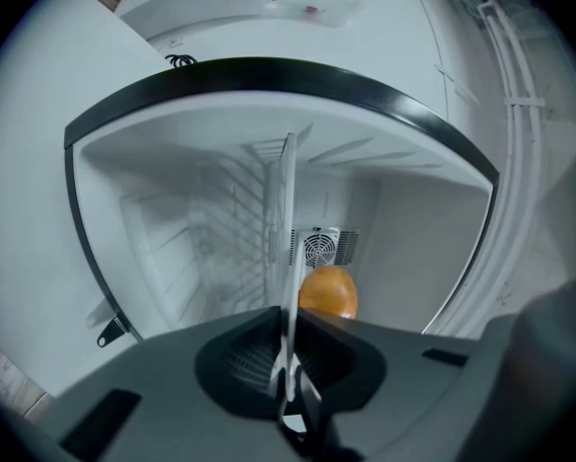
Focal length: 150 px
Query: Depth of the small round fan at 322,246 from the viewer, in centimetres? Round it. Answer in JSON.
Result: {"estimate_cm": 32}
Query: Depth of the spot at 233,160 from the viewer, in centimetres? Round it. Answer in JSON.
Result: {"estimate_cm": 23}
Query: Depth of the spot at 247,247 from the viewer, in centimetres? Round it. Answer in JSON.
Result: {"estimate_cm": 31}
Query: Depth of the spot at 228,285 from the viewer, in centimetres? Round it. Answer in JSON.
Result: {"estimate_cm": 34}
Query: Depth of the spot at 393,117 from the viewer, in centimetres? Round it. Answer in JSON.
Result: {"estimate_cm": 6}
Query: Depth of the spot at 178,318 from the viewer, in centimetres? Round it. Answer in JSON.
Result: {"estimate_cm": 19}
